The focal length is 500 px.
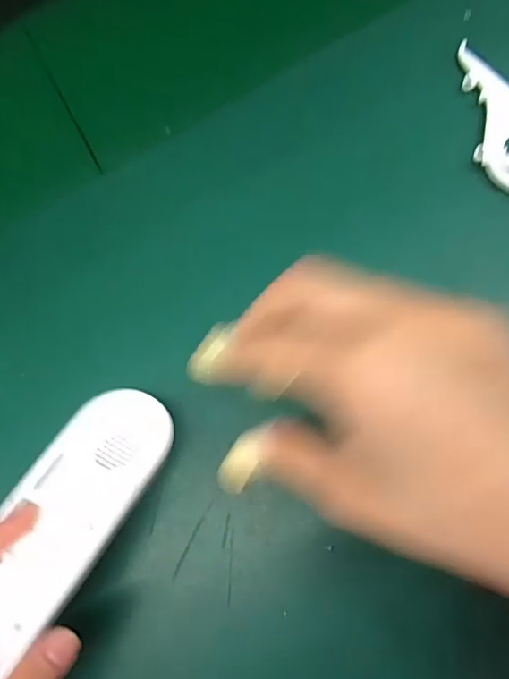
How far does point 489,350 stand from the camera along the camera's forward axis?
15.8 centimetres

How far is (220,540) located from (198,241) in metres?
0.188

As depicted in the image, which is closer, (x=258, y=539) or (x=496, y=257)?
(x=258, y=539)

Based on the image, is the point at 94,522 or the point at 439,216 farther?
the point at 439,216

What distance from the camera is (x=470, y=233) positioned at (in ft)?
0.982

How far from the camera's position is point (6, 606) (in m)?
0.229

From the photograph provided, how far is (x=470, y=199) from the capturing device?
30.0cm

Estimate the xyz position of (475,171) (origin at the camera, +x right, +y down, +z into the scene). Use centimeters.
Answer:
(12.9, -9.6, 30.0)

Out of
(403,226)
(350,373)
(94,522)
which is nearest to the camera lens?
(350,373)

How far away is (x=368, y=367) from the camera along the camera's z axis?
147mm

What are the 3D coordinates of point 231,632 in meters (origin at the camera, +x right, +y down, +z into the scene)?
(-0.012, 0.157, 0.250)

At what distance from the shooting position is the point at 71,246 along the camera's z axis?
13.19 inches

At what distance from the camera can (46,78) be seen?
0.345 m

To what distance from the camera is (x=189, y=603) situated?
0.843ft

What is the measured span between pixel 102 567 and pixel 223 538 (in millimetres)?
68

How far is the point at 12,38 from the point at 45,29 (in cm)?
2.1

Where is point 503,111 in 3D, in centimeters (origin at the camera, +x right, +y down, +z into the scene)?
(14.0, -12.6, 29.4)

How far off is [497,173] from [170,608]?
0.983 ft

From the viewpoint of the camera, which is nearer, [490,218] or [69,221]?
[490,218]

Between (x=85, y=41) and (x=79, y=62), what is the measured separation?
0.047 ft

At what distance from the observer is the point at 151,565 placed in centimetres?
26.3

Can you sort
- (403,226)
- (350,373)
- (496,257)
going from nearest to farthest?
1. (350,373)
2. (496,257)
3. (403,226)

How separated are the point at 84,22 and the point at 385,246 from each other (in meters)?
0.241
